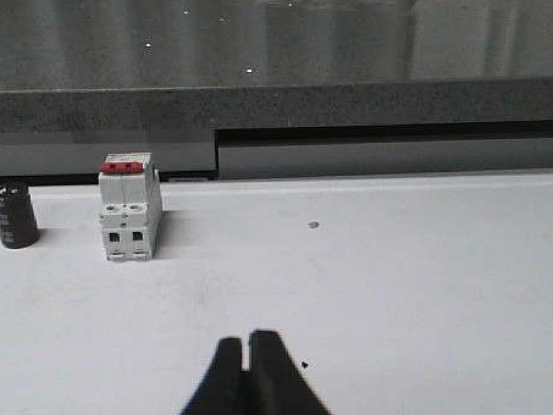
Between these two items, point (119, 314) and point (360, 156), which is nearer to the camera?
point (119, 314)

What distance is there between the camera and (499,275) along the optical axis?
443 millimetres

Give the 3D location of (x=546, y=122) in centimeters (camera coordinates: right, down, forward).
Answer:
(25.4, -8.0, 58.7)

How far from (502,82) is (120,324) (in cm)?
37.3

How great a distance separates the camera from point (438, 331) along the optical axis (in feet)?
1.27

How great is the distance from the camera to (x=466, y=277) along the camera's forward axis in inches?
17.33

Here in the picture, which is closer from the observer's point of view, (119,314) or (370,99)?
(119,314)

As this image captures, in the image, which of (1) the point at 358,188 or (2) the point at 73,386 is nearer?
(2) the point at 73,386

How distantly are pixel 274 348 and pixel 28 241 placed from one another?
41.9 cm

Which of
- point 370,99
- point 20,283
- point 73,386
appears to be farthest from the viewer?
point 370,99

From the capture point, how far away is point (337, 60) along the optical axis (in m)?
0.59

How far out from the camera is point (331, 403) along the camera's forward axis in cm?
33.4

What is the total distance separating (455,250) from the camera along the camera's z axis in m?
0.47

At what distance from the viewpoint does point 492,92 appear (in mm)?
531

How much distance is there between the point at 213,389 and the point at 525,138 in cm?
55.4

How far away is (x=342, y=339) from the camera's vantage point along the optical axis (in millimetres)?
380

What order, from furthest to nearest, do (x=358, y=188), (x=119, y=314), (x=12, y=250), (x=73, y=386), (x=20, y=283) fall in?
(x=358, y=188) → (x=12, y=250) → (x=20, y=283) → (x=119, y=314) → (x=73, y=386)

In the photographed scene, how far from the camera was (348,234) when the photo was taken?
49.1 centimetres

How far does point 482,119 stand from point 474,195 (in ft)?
0.22

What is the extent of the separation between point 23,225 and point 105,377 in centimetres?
17.6

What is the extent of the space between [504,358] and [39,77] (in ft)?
1.49

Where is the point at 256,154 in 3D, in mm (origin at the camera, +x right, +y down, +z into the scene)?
(-19, -50, 570)

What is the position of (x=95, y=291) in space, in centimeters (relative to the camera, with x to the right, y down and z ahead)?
(-13.0, 6.0, 42.5)
